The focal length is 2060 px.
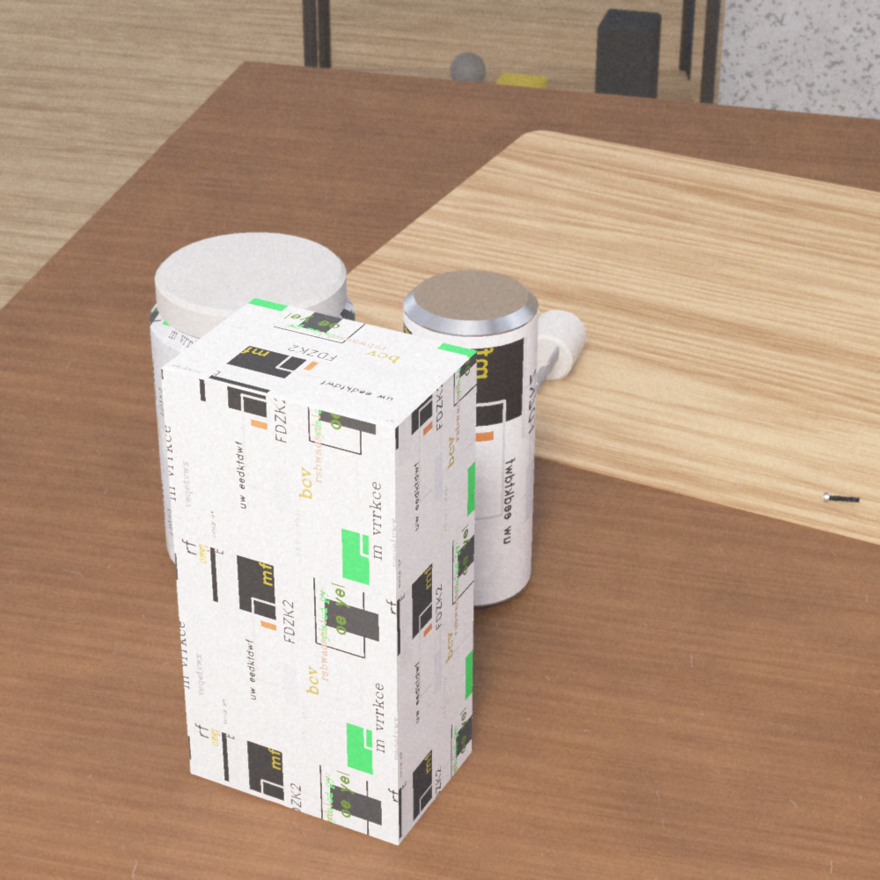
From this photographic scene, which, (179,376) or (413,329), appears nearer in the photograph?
(179,376)

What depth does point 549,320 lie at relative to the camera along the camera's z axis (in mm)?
1025

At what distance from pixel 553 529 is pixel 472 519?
0.193 meters

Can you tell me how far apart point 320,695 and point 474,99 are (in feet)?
2.377

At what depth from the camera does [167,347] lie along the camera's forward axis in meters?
0.813

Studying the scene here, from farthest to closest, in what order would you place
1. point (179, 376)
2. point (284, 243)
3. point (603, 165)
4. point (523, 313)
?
point (603, 165) → point (284, 243) → point (523, 313) → point (179, 376)

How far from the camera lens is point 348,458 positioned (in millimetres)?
656

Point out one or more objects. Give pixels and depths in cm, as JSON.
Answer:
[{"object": "plug", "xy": [558, 344], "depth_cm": 101.0}, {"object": "bolt", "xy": [839, 498], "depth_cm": 92.3}]

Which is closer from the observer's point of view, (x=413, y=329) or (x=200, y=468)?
(x=200, y=468)

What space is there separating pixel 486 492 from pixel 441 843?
15.4 centimetres

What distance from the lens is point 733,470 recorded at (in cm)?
95.0

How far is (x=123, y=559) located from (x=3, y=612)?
0.059 meters

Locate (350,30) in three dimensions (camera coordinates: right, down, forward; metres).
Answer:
(-0.153, -0.703, 3.535)

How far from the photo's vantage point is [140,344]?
1.058m

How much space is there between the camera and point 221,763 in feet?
2.462

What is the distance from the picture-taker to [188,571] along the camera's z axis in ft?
2.339

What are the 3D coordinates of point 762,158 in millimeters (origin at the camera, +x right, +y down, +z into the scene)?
(200, -174, 1275)

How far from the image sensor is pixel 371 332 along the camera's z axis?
697 millimetres
